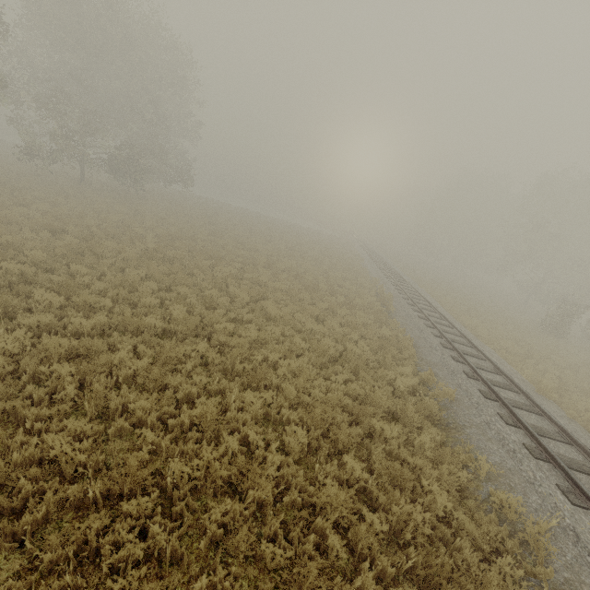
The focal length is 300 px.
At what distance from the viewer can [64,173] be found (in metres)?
28.3

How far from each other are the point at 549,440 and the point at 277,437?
26.3ft

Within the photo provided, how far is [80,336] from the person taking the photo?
304 inches

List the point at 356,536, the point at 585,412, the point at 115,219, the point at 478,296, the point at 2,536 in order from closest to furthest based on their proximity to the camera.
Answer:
the point at 2,536, the point at 356,536, the point at 585,412, the point at 115,219, the point at 478,296

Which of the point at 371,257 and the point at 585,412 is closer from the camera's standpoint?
the point at 585,412

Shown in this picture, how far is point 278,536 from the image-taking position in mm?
4531

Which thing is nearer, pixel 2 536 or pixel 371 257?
pixel 2 536

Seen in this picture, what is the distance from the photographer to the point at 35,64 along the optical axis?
936 inches

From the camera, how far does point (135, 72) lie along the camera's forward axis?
2427 cm

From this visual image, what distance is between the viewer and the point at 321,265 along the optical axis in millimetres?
23766

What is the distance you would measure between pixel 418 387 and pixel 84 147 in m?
27.8

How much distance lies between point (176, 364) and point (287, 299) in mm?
7159

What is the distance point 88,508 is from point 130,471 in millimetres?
692

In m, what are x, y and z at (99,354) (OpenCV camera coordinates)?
(-4.65, 1.41, 7.01)

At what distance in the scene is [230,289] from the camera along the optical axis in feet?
42.5

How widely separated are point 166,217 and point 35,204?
8907mm

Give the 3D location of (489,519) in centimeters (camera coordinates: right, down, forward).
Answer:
(374, 433, 569)

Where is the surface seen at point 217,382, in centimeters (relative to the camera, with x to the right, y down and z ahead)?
(-203, 227, 769)

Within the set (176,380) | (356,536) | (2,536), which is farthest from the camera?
(176,380)

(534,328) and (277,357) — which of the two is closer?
(277,357)

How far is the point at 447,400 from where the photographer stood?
9.35 m
